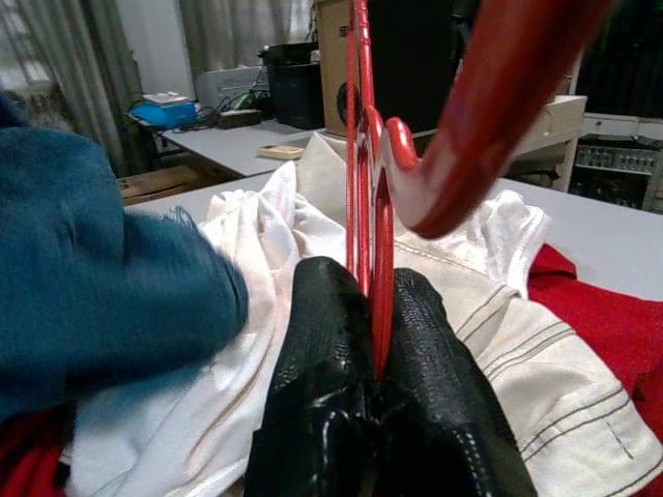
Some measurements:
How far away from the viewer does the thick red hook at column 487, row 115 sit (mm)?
52 millimeters or so.
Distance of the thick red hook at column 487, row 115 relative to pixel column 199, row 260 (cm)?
Around 19 centimeters, point to point.
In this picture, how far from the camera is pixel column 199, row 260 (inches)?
Depth: 9 inches.
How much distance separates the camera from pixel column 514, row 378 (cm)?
Close to 22 centimeters.
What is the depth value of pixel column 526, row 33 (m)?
That's 0.05 meters.
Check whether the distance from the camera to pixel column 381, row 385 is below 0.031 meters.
No
